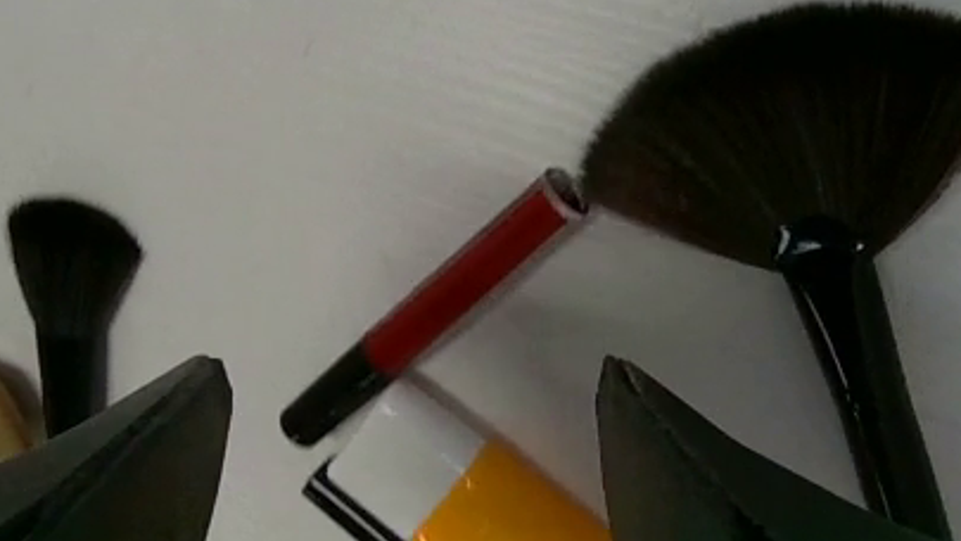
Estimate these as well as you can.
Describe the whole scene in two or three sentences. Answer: Two dark gripper fingers reach in from the bottom of the view over a pale surface. A slim red tube with a black end lies diagonally near the middle, close to a white and orange item. A small black brush is on the left and a wide fan-shaped brush with a glossy black handle is on the right.
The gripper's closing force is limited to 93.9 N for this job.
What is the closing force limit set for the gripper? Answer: The closing force limit is 93.9 N.
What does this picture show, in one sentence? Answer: It shows a close view of makeup-style brushes, a red and black tube, and a white and orange item on a pale surface, with two gripper fingers in front.
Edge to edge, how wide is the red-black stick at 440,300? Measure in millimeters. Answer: 14 mm
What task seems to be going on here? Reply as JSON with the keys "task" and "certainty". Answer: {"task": "the open gripper appears to be positioned over small items on a pale surface, possibly to pick one up", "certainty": "low"}
